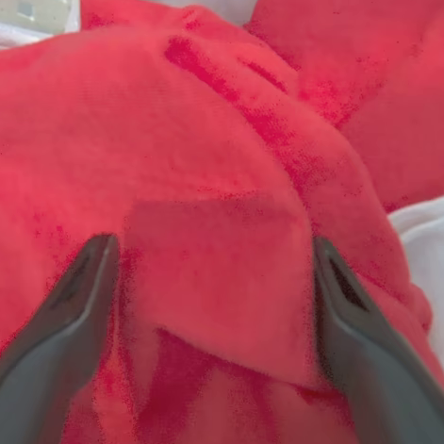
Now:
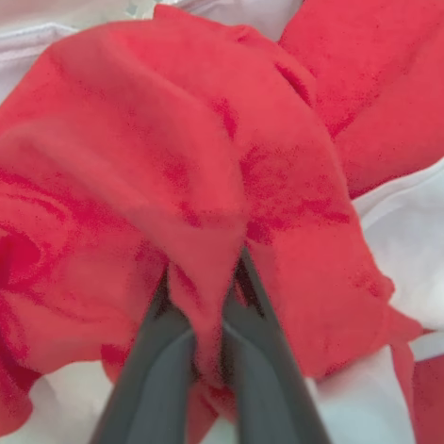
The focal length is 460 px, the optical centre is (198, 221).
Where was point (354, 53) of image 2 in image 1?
[347, 31]
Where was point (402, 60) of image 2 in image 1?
[410, 37]
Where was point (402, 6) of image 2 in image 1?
out of view
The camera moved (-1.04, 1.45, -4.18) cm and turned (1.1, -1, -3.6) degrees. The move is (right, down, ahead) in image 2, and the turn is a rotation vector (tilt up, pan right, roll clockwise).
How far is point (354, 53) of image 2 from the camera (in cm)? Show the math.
In image 1: (347, 31)
Lens distortion: small
Without the rotation = (347, 31) rotated by (-1.1, 1, 3.6) degrees = (366, 50)
Disparity in x = 366 - 354 = 12 px
Pixels from centre = 366 - 198 = 168 px
Depth = (focal length × move right - pixels from centre × move ahead) / disparity = (460 × (-1.04) - 168 × (-4.18)) / 12 = (-478.4 - (-702.24)) / 12 = 223.84 / 12 = 18.7 cm
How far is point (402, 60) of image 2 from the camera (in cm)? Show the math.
In image 1: (410, 37)
Lens distortion: small
Without the rotation = (410, 37) rotated by (-1.1, 1, 3.6) degrees = (429, 60)
Disparity in x = 429 - 402 = 27 px
Pixels from centre = 429 - 198 = 231 px
Depth = (focal length × move right - pixels from centre × move ahead) / disparity = (460 × (-1.04) - 231 × (-4.18)) / 27 = (-478.4 - (-965.58)) / 27 = 487.18 / 27 = 18.0 cm
